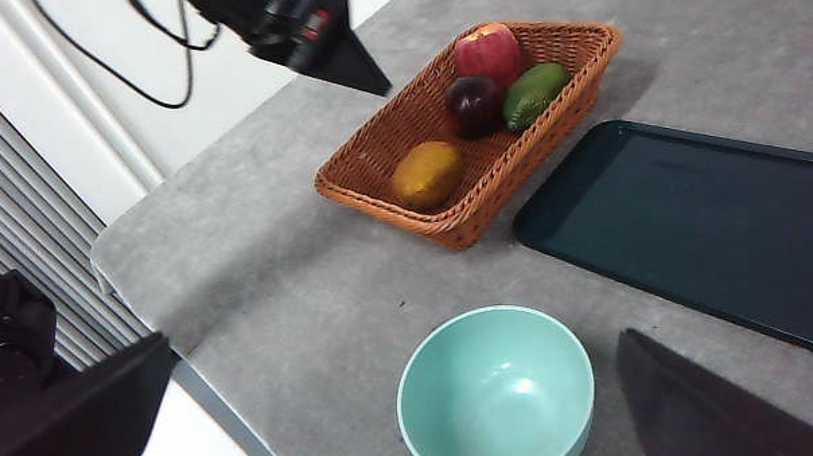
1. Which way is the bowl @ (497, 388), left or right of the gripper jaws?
right
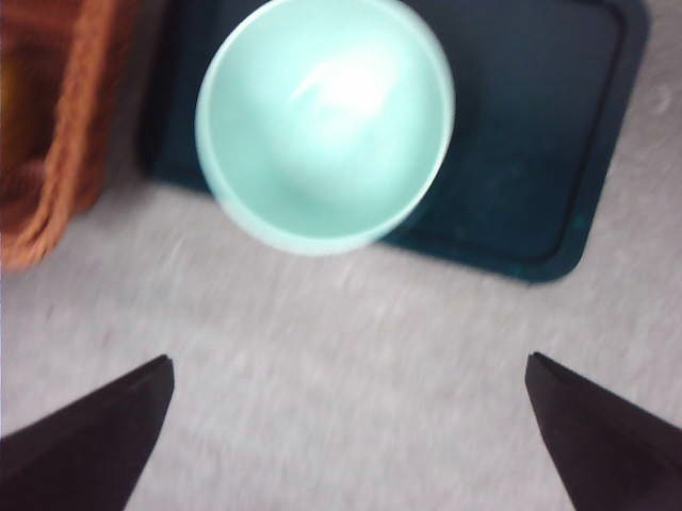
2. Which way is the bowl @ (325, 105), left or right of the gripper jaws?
left
